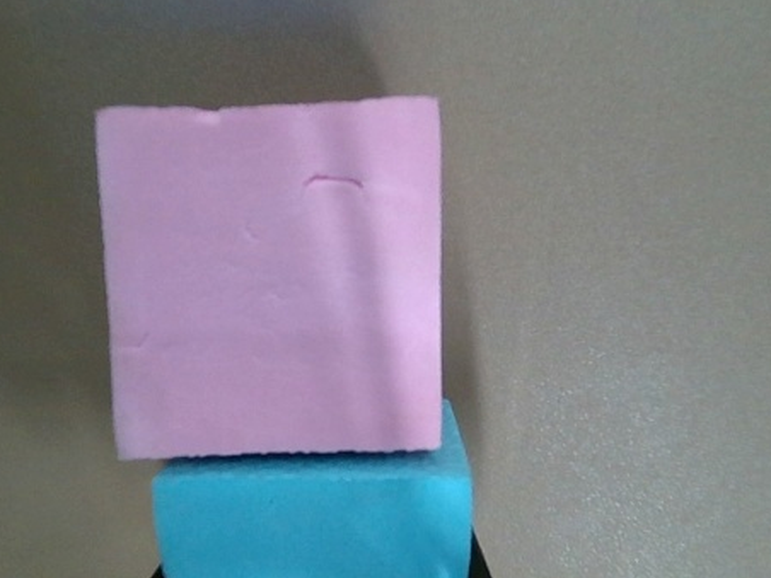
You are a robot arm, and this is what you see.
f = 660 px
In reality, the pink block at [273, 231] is 2 inches wide.
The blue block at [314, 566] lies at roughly 5 inches from the camera.
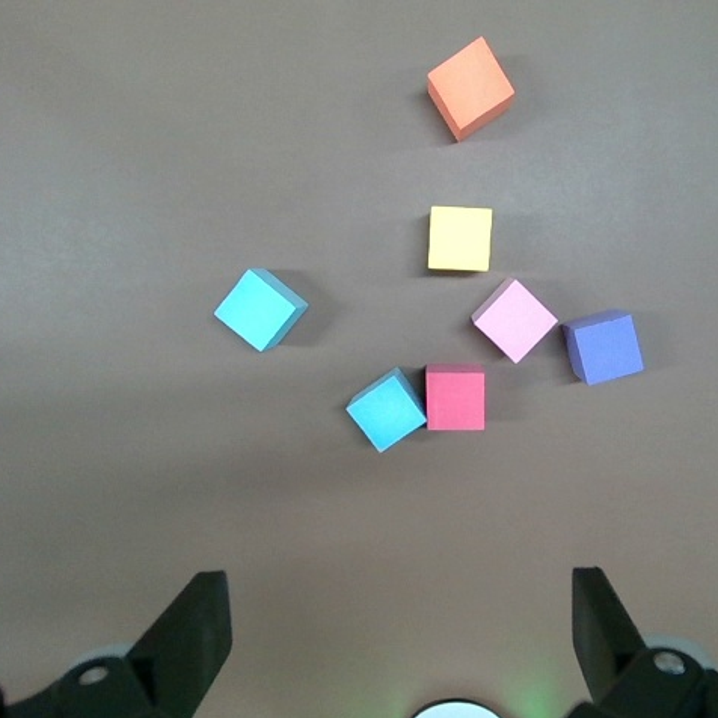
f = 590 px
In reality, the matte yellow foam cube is 2 inches wide.
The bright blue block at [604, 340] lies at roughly 23 inches from the camera.
